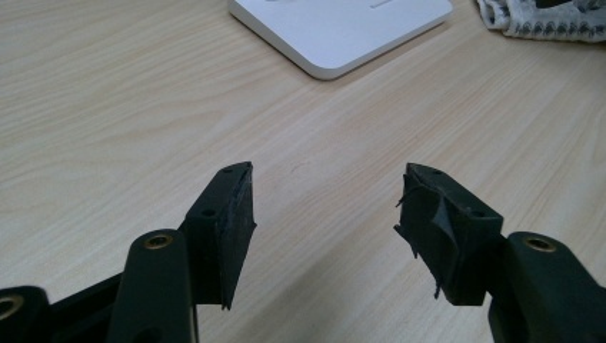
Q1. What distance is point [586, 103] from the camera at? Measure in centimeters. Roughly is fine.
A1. Roughly 23 cm.

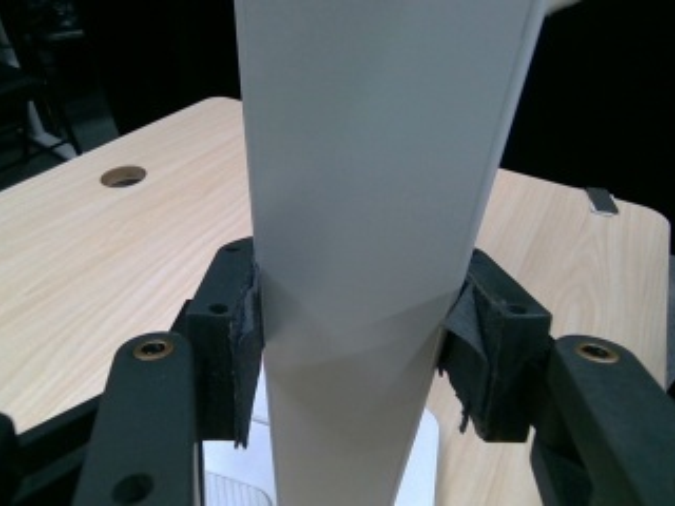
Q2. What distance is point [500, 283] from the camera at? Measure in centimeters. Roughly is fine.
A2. Roughly 9 cm.

